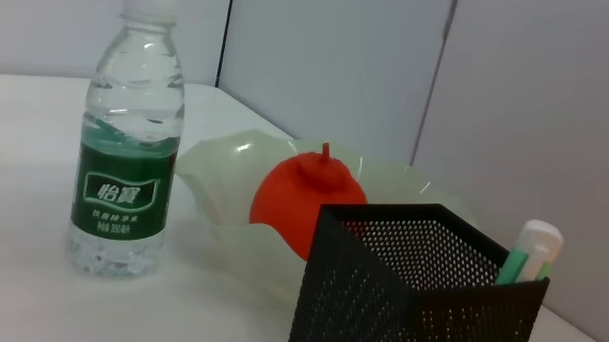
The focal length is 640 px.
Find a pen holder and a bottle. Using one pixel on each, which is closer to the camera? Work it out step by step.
Pen holder: pixel (401, 296), depth ≈ 23.7 cm
Bottle: pixel (130, 151), depth ≈ 37.8 cm
Comparison: 23.7 < 37.8
Answer: pen holder
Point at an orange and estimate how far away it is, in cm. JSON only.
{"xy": [309, 194], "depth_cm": 45.9}
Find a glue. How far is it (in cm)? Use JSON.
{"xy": [531, 249], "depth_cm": 26.0}
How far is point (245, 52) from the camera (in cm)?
86.1
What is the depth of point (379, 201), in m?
0.53
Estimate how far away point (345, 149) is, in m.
0.56
